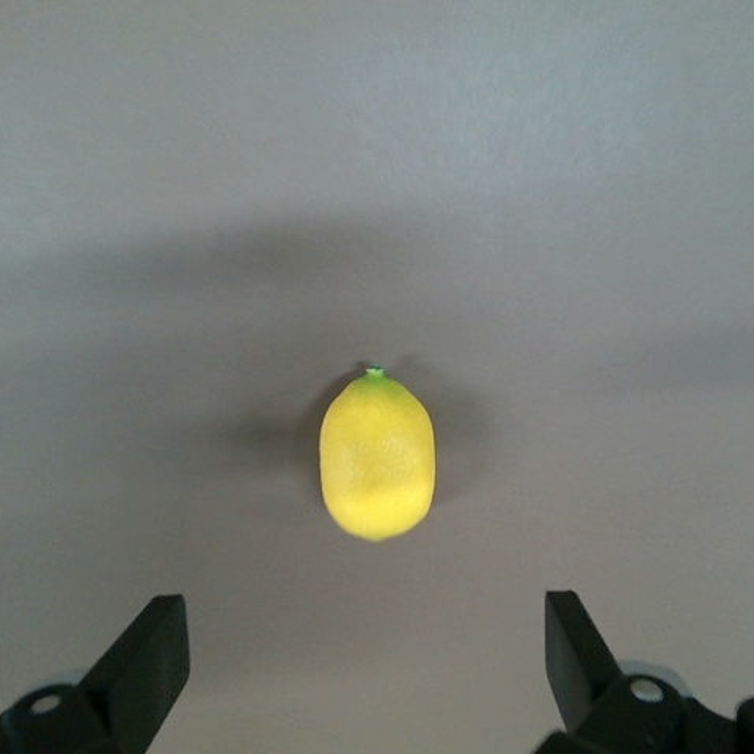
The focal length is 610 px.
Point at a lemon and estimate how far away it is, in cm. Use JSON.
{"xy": [377, 440], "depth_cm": 29.0}
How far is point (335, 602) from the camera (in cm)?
38.6
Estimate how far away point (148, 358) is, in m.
0.335
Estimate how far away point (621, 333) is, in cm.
33.2
